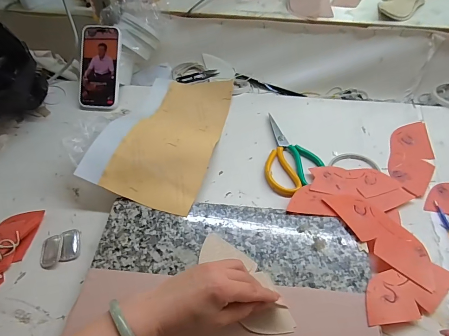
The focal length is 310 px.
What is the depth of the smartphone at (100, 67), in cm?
64.1
